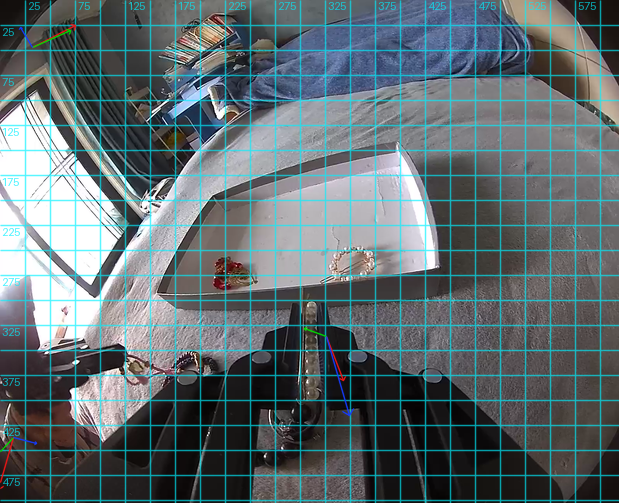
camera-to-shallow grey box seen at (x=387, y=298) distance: 6.6 inches
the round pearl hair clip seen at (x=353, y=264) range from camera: 8.1 inches
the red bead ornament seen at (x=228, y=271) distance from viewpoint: 10.3 inches
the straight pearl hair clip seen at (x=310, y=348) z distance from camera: 3.8 inches
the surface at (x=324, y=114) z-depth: 21.3 inches
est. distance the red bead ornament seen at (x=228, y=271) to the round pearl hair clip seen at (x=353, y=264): 5.5 inches
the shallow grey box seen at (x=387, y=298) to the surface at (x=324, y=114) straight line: 21.4 inches
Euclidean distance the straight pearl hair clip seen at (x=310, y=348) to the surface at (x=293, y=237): 7.0 inches
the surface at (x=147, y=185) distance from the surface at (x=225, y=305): 77.7 inches
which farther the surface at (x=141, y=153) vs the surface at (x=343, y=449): the surface at (x=141, y=153)
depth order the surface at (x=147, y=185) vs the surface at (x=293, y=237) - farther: the surface at (x=147, y=185)
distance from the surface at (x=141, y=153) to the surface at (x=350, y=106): 75.8 inches
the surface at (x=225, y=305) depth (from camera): 8.6 inches
